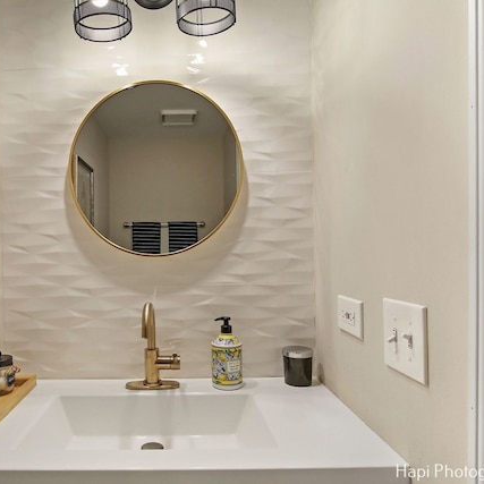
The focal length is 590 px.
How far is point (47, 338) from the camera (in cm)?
148.6
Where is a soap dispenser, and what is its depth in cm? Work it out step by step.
Location: (226, 358)
Edge pixels: (224, 316), (227, 389)
Span in pixels = √((227 − 224)² + (389 − 316)²) = 73 px
Physical span ≈ 16.8 cm
Distance from the camera = focal length × physical span / span in pixels = 590 × 16.8 / 73 = 135.8 cm
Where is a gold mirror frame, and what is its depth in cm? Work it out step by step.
Location: (75, 164)
Edge pixels: (68, 176), (243, 158)
Span in pixels = √((243 − 68)² + (176 − 158)²) = 176 px
Physical span ≈ 44.2 cm
Distance from the camera = focal length × physical span / span in pixels = 590 × 44.2 / 176 = 148.2 cm
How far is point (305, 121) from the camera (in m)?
1.485
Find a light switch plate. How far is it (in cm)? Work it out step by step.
Location: (406, 339)
Edge pixels: (398, 300), (415, 380)
Span in pixels = √((415 − 398)² + (380 − 300)²) = 82 px
Physical span ≈ 13.3 cm
Distance from the camera = focal length × physical span / span in pixels = 590 × 13.3 / 82 = 95.7 cm
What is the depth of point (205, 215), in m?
1.478
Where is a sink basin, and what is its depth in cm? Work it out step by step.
Location: (155, 422)
Edge pixels: (28, 435), (264, 422)
Span in pixels = √((264 − 28)² + (435 − 422)²) = 236 px
Physical span ≈ 54.0 cm
Distance from the camera = focal length × physical span / span in pixels = 590 × 54.0 / 236 = 135.0 cm
